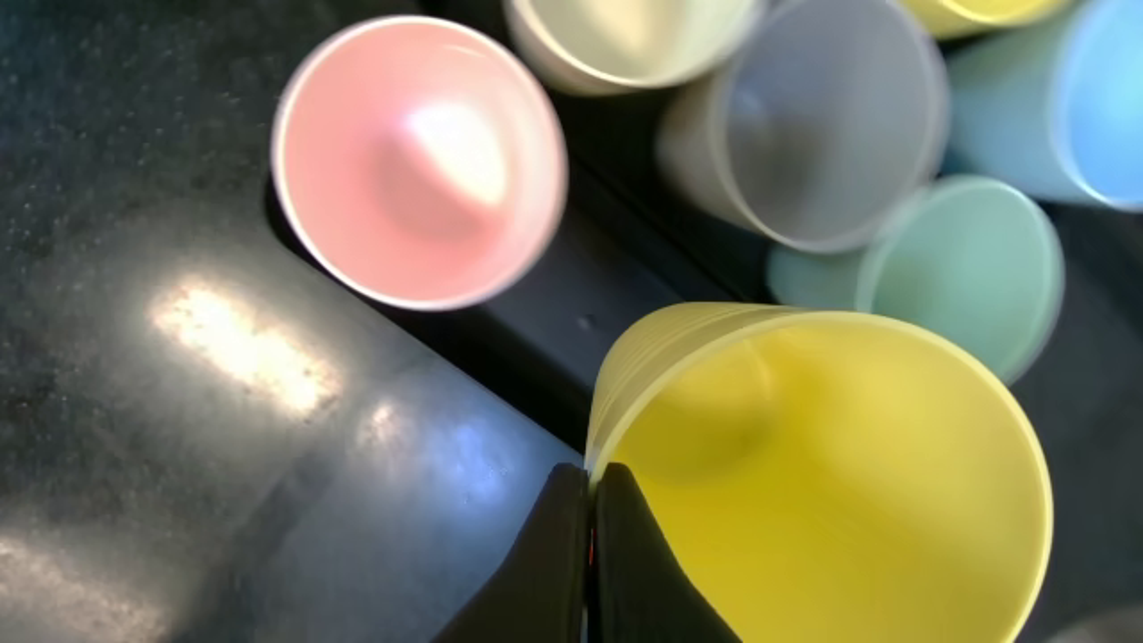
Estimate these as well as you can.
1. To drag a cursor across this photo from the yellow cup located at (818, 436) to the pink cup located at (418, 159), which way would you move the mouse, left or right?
Left.
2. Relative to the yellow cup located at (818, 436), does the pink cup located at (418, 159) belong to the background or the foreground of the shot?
The background.
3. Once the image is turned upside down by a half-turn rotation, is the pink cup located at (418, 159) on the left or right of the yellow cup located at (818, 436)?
Right.
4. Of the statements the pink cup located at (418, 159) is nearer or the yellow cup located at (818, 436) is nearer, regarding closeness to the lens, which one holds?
The yellow cup is nearer.
